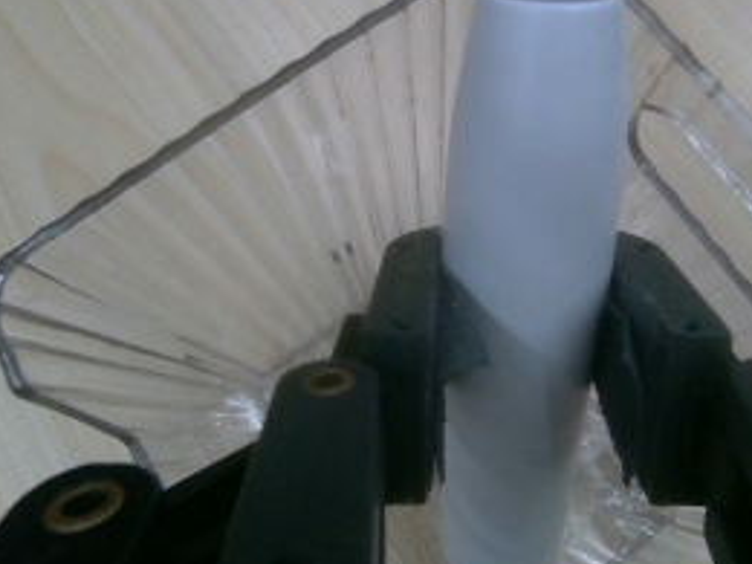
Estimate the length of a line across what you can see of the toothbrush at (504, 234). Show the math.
Real size ≈ 2.4 cm
Endpoints: (443, 229), (613, 243)
Size in the image = sqrt((613 - 443)^2 + (243 - 229)^2) = 171 px
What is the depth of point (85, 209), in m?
0.184
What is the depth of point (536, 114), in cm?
7.8
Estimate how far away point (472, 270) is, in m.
0.087
